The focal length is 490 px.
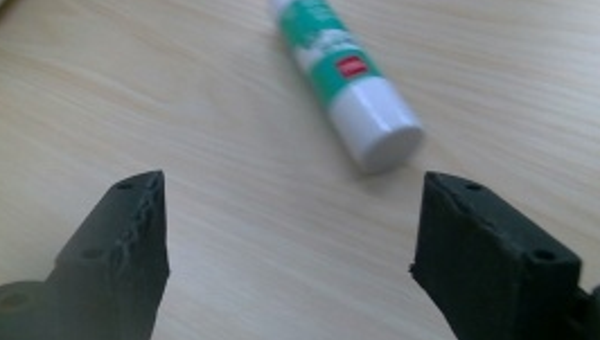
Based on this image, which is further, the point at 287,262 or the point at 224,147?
the point at 224,147

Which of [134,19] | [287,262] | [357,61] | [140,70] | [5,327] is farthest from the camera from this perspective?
[134,19]

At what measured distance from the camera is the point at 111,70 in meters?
0.218

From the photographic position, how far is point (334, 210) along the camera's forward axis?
0.590 ft

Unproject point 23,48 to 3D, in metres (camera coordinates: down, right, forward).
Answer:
(-0.059, -0.134, 0.225)

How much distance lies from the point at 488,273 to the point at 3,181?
17.6 centimetres

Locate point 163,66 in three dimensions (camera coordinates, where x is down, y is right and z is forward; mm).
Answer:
(-48, -63, 221)

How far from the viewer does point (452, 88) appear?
8.62 inches

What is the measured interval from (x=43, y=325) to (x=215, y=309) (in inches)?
4.01

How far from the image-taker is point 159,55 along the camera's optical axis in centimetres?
22.6

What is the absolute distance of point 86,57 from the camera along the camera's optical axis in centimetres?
22.3

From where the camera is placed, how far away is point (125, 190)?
0.090m

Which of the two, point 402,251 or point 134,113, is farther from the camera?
point 134,113

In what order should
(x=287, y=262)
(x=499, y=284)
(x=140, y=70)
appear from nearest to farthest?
(x=499, y=284) → (x=287, y=262) → (x=140, y=70)

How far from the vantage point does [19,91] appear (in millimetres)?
209

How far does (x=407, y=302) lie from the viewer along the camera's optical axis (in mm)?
161

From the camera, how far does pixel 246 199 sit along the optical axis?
0.181 meters

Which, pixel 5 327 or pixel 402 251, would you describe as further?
pixel 402 251

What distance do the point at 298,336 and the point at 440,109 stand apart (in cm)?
11.4

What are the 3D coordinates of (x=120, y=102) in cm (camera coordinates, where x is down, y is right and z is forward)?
(-3.0, -7.8, 20.7)

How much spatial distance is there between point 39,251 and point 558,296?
15.8cm

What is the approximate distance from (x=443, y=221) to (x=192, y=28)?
182 mm
